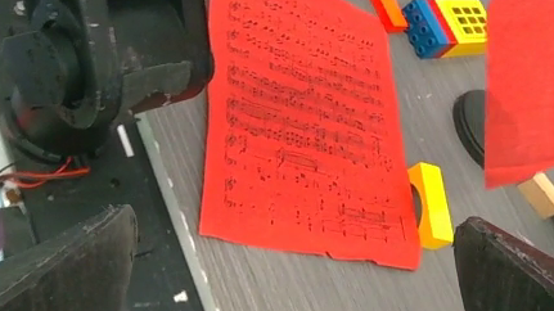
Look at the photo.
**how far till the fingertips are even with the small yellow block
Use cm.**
20.8 cm

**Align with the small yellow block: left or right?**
right

